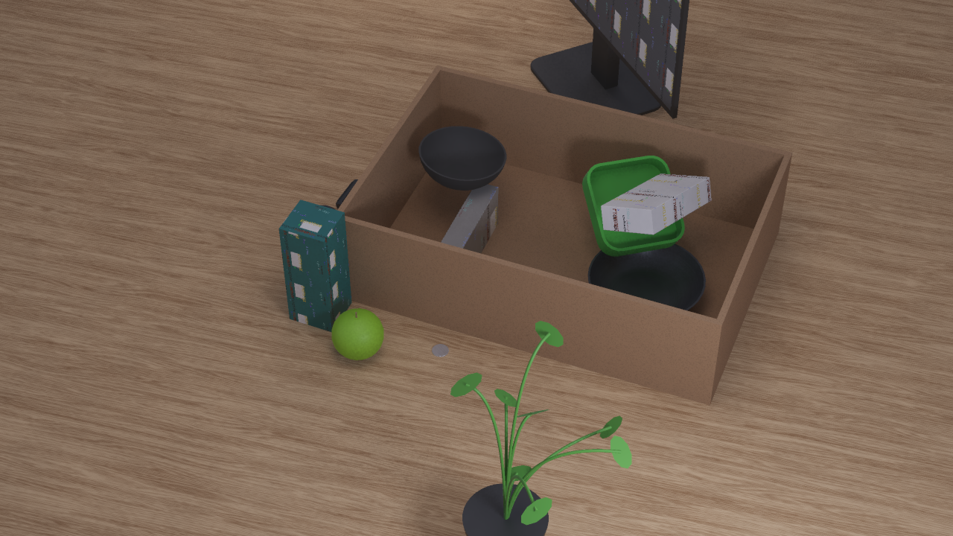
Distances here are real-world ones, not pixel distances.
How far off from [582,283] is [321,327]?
429 millimetres

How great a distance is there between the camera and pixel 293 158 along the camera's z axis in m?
2.791

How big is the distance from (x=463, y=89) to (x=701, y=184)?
447 mm

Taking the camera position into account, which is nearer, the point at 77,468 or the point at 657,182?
the point at 77,468

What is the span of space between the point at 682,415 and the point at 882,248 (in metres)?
0.498

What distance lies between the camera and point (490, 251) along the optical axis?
262.0 centimetres

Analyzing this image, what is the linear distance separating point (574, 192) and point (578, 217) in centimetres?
6.3

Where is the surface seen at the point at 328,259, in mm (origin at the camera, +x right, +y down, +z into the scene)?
(-217, -13, 2401)

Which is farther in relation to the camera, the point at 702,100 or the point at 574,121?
the point at 702,100

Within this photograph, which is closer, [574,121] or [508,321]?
[508,321]

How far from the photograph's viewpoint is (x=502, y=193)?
2721 millimetres

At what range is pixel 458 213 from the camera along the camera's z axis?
2.566m

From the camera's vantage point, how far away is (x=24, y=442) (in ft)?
7.691

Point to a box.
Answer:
[316,264]

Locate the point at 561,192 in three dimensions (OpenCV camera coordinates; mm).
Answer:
(141, -126, 2722)

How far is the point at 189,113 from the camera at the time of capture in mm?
2878

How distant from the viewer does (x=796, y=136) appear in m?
2.828

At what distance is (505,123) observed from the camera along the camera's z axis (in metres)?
2.712
